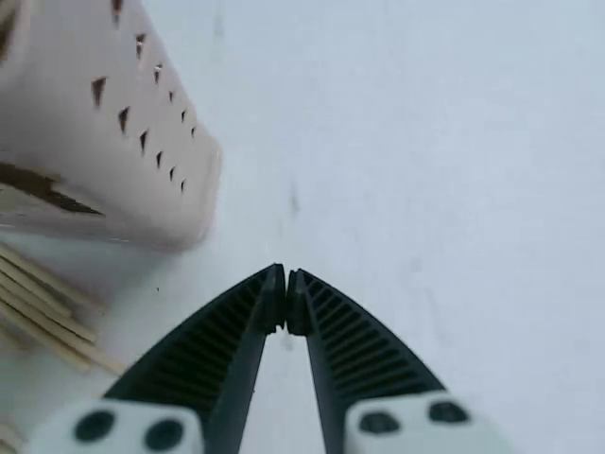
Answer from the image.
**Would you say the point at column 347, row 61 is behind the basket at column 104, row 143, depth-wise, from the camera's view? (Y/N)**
Y.

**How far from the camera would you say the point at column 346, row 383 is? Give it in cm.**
8.9 centimeters.

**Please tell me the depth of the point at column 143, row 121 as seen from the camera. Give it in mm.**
150 millimeters.

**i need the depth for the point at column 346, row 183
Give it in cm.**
25.7 centimeters.

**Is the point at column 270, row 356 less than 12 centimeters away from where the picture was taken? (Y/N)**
N.

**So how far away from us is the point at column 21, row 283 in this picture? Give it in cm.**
24.1 centimeters.

